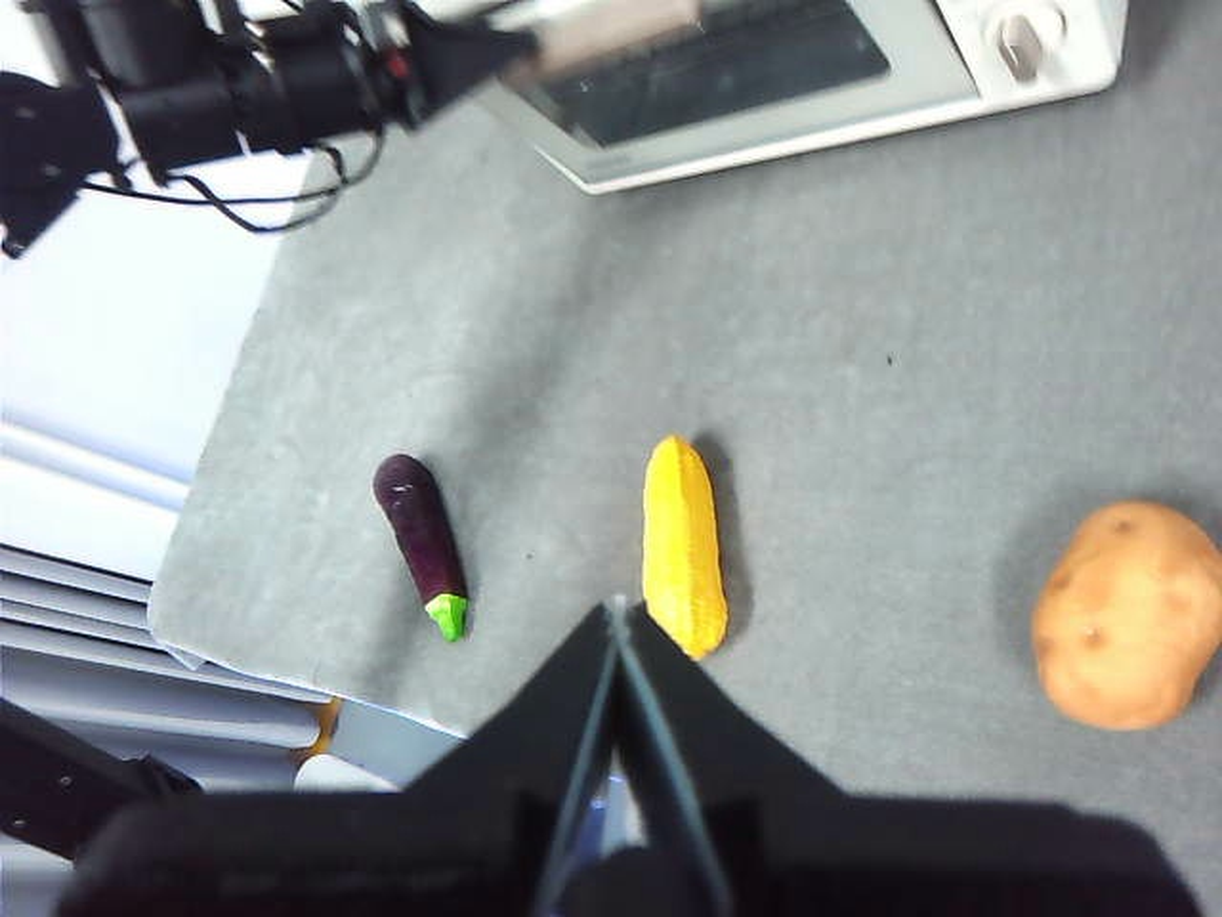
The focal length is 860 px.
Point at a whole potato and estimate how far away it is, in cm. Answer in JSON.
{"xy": [1127, 616], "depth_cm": 32.9}
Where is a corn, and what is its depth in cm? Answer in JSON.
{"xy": [686, 545], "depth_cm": 48.4}
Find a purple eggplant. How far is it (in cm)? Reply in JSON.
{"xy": [422, 541], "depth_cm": 63.3}
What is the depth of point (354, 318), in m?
0.861
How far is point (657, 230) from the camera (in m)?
0.639
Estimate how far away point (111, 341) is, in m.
1.448
